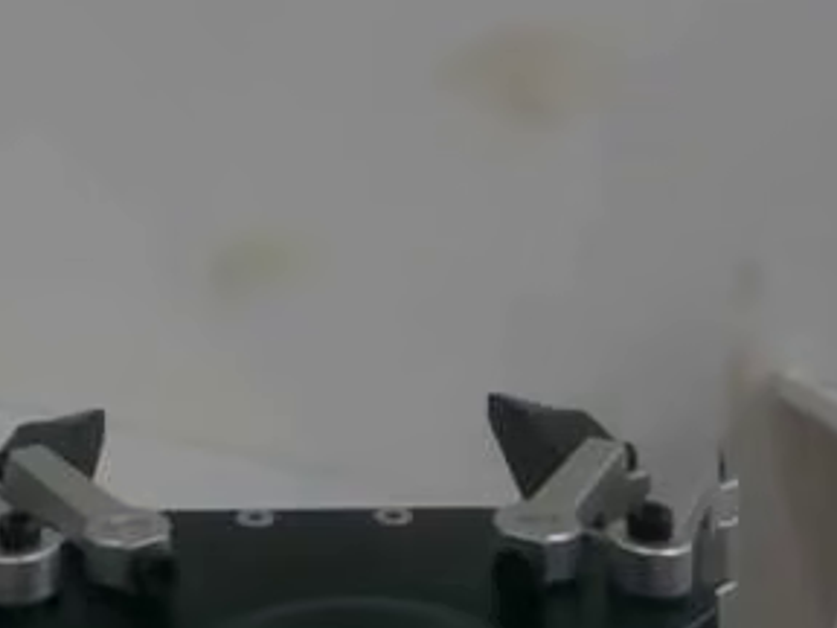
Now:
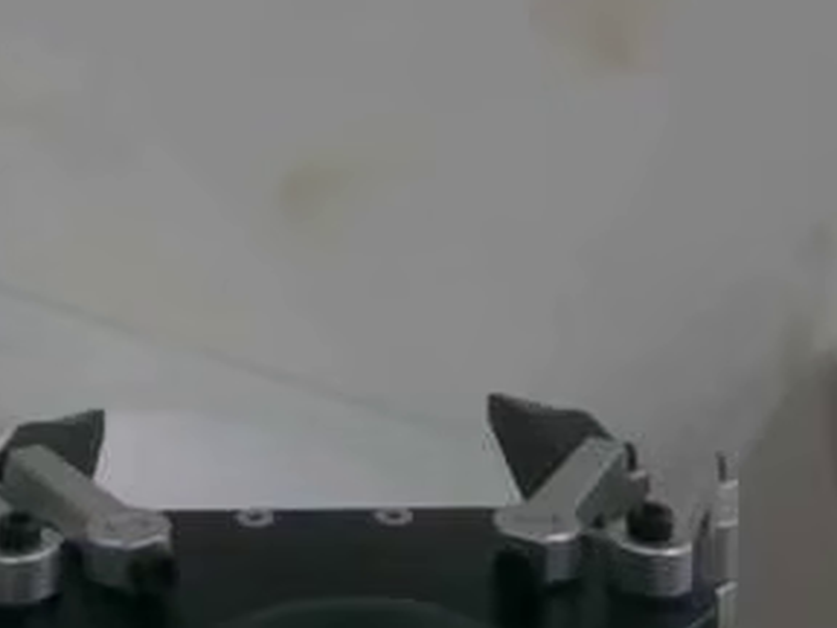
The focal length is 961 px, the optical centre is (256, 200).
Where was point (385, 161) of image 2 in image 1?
[320, 233]
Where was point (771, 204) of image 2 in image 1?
[698, 243]
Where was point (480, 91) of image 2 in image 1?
[406, 158]
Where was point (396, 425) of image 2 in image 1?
[354, 491]
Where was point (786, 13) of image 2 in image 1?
[691, 59]
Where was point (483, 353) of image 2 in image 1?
[435, 411]
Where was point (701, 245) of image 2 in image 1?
[635, 288]
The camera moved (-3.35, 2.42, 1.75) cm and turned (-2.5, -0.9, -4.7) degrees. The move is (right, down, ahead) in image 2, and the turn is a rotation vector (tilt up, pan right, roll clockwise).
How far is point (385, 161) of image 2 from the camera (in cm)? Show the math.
Same point in image 1: (320, 233)
Lens distortion: small
With the camera's turn undone = (320, 233) rotated by (2.5, 0.9, 4.7) degrees = (334, 197)
Disparity in x = 334 − 385 = -51 px
Pixels from centre = 334 − 256 = 78 px
Depth = (focal length × move right − pixels from centre × move ahead) ÷ disparity = (961 × (-3.35) − 78 × 1.75) ÷ (-51) = (-3219.35 − 136.5) ÷ (-51) = -3355.85 ÷ (-51) = 65.8 cm
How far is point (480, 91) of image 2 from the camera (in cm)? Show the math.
Same point in image 1: (406, 158)
Lens distortion: small
With the camera's turn undone = (406, 158) rotated by (2.5, 0.9, 4.7) degrees = (427, 129)
Disparity in x = 427 − 480 = -53 px
Pixels from centre = 427 − 256 = 171 px
Depth = (focal length × move right − pixels from centre × move ahead) ÷ disparity = (961 × (-3.35) − 171 × 1.75) ÷ (-53) = (-3219.35 − 299.25) ÷ (-53) = -3518.6 ÷ (-53) = 66.4 cm
